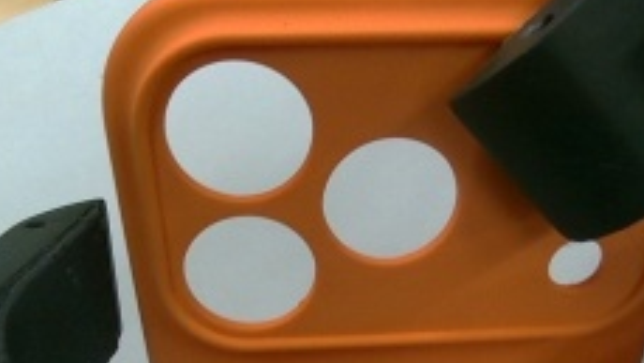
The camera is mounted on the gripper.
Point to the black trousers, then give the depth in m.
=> I'd need a view that shows the black trousers, and this one doesn't.
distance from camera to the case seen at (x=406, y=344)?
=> Approximately 0.063 m.
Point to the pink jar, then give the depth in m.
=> I'd need a view that shows the pink jar, and this one doesn't.
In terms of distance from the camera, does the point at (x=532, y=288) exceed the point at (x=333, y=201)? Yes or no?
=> No.
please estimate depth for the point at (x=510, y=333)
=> Approximately 0.069 m.
